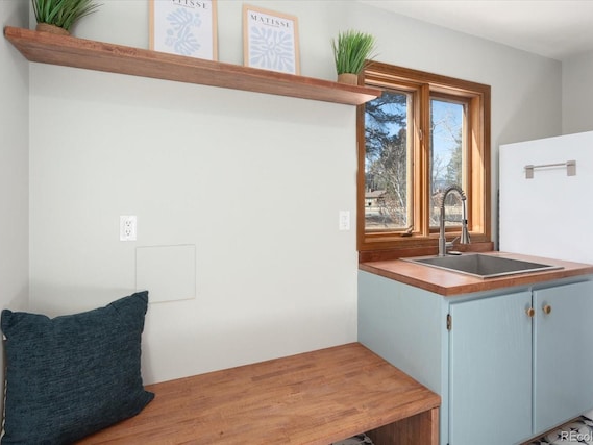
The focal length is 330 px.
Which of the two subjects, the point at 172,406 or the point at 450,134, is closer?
the point at 172,406

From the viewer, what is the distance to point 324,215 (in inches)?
75.0

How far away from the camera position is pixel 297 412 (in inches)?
51.7

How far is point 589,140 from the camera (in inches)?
76.2

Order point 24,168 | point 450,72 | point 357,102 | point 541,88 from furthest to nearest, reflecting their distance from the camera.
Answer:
point 541,88
point 450,72
point 357,102
point 24,168

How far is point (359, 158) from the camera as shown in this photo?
1.99m

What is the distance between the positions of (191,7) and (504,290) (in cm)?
200

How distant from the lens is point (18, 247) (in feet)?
4.01

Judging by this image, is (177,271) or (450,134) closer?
(177,271)

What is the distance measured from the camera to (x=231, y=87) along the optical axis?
1.63 meters

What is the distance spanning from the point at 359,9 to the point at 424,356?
1.94 metres

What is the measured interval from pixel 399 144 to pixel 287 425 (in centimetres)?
181

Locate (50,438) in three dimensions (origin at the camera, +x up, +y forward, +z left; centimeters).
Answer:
(-69, 106, 78)

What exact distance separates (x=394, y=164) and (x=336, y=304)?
3.35 feet

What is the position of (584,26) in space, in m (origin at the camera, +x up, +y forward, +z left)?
(1.34, 2.29, -1.96)

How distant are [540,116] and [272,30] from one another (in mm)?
2347

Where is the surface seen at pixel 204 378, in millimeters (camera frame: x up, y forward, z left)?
(-738, 1580, 434)

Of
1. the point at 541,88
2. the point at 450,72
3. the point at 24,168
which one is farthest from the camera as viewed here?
the point at 541,88

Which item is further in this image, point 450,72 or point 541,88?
point 541,88

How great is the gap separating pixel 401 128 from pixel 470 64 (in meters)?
0.74

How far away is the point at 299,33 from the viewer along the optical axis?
1.83 meters

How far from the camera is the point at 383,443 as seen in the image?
1.72 metres

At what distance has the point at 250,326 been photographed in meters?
1.73
